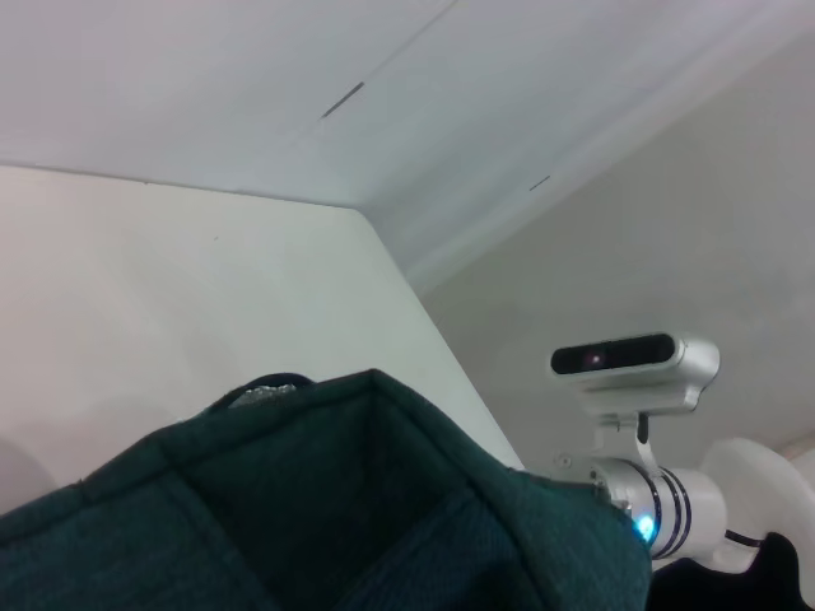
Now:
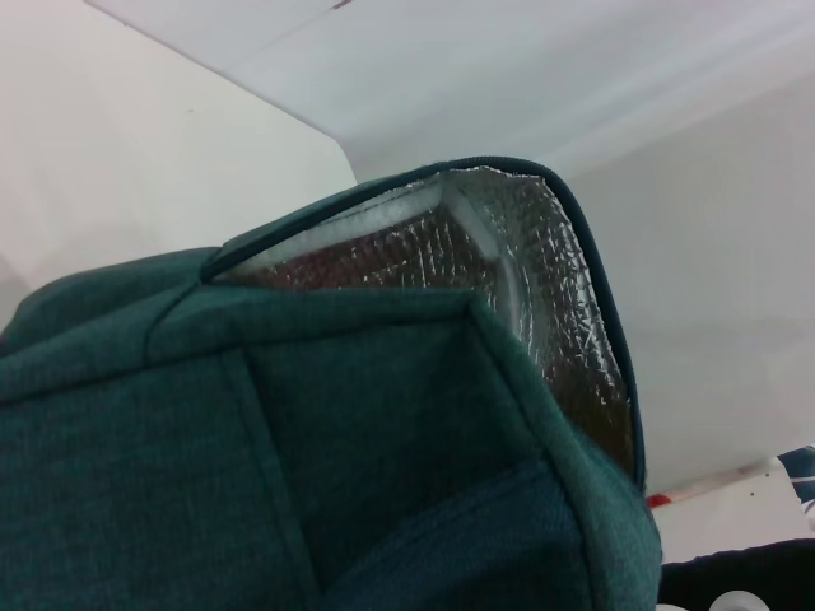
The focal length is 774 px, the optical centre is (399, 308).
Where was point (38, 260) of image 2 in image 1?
[107, 419]
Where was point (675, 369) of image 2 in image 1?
[740, 340]
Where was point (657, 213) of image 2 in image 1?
[690, 191]
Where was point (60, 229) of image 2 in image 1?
[120, 386]
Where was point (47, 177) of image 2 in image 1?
[103, 345]
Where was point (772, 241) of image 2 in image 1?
[811, 196]
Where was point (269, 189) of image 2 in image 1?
[296, 280]
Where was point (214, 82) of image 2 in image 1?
[232, 200]
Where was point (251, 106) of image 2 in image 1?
[269, 208]
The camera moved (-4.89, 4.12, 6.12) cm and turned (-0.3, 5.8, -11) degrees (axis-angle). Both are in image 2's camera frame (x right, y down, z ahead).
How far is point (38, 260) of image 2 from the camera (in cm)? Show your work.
In image 1: (107, 419)
Lens distortion: small
Corrected for the turn = (107, 419) rotated by (0.3, -5.8, 11) degrees = (-2, 352)
Shift in y = 352 - 260 = 92 px
Pixels from centre = 352 - 308 = 44 px
Depth = (focal length * move down - pixels from centre * move ahead) / shift = (774 * 4.12 - 44 * 6.12) / 92 = (3188.88 - 269.28) / 92 = 2919.6 / 92 = 31.7 cm
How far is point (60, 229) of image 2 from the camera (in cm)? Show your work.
In image 1: (120, 386)
Lens distortion: small
Corrected for the turn = (120, 386) rotated by (0.3, -5.8, 11) degrees = (18, 321)
Shift in y = 321 - 229 = 92 px
Pixels from centre = 321 - 308 = 13 px
Depth = (focal length * move down - pixels from centre * move ahead) / shift = (774 * 4.12 - 13 * 6.12) / 92 = (3188.88 - 79.56) / 92 = 3109.32 / 92 = 33.8 cm
